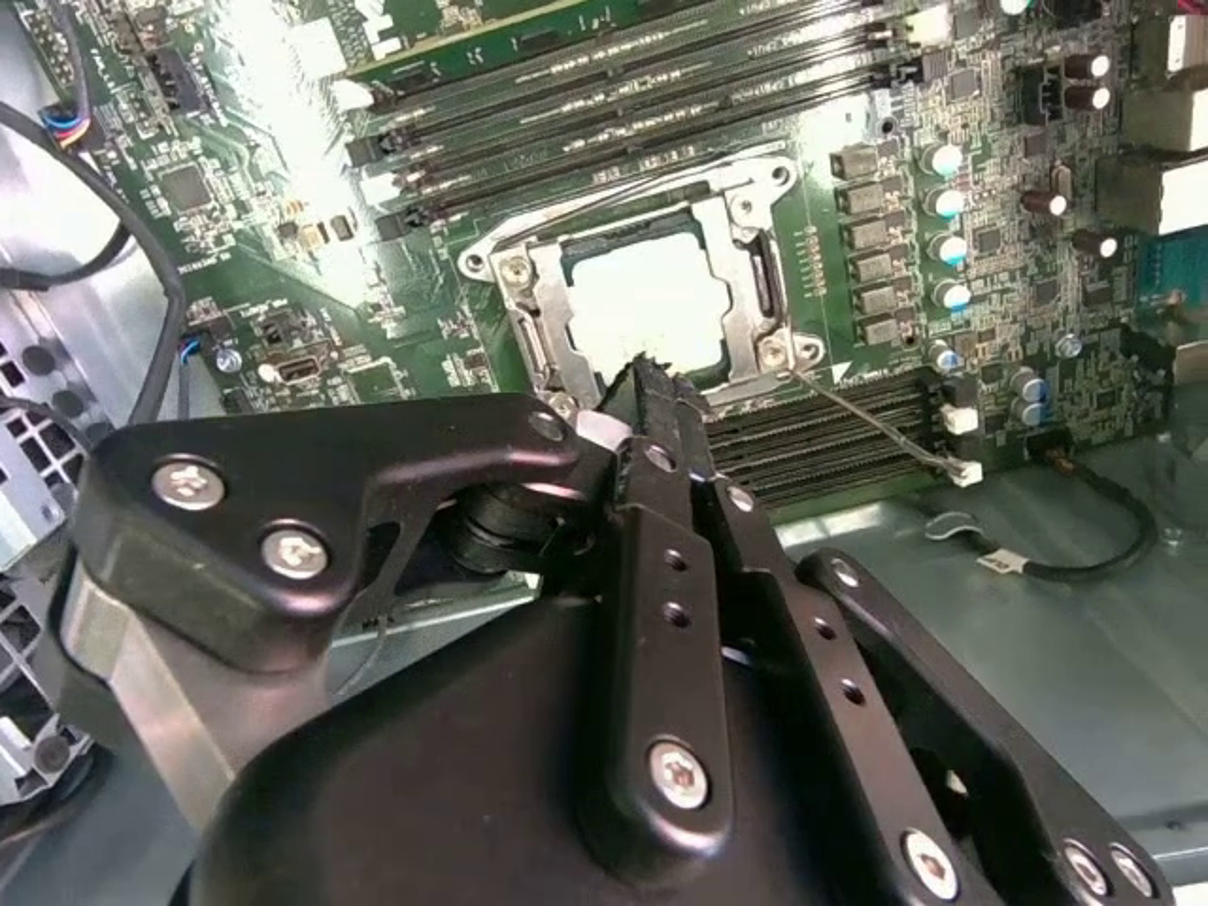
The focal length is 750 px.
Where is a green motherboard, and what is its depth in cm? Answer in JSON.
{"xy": [384, 187], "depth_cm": 20.2}
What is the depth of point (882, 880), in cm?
6.2
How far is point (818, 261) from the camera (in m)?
0.23
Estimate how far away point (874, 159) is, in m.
0.21
